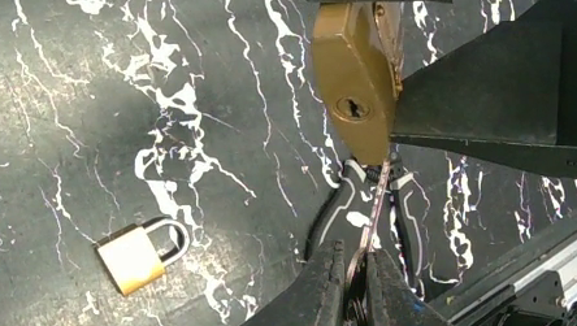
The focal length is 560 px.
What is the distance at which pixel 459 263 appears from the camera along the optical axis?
0.535 metres

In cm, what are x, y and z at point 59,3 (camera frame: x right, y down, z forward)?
(-14.2, -9.9, 37.7)

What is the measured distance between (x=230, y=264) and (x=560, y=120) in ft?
0.972

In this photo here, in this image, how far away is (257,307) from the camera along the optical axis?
1.415 ft

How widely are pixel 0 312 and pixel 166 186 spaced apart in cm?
12.4

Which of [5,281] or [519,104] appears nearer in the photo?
[519,104]

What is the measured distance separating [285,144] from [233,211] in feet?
0.220

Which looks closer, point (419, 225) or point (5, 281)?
point (5, 281)

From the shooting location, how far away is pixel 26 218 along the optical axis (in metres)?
0.362

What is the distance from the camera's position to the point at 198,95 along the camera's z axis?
1.368 feet

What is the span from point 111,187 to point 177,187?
0.044 m

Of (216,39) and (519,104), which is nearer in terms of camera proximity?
(519,104)

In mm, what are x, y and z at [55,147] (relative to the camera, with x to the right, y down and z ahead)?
(-144, -9, 372)

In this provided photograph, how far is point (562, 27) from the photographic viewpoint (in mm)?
188

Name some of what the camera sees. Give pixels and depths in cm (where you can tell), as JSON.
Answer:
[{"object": "large padlock", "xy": [352, 51], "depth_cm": 14.4}, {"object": "key", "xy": [376, 216]}, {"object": "keyhole", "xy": [351, 109], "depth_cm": 16.2}]

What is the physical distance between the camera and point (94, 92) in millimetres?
384

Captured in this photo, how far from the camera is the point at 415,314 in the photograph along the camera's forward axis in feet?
0.303

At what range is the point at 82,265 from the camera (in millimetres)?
375
